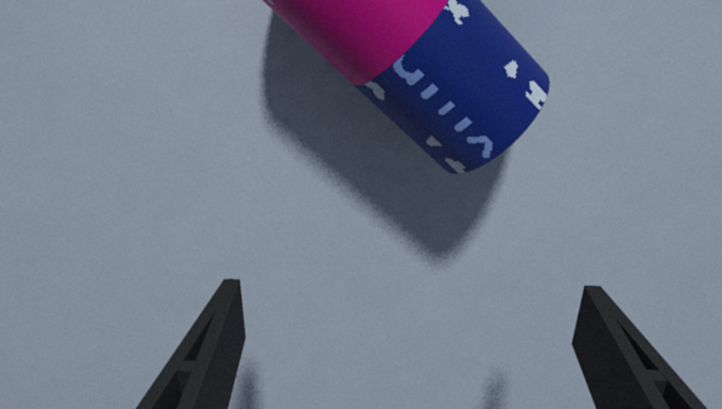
the battery @ <430, 70> from fingertips, gripper axes (centimetres; positive means right and down and forward):
[0.3, -5.4, 1.1]
point <435, 63> from fingertips, gripper axes (centimetres; use signs: + is right and down and forward):
[0.4, -5.5, 1.1]
point <56, 289> L/R of the gripper:
left
gripper advance to level with point <66, 258> (centimetres):
3.8
end effector to point <56, 289> axial (centimetres):
3.8
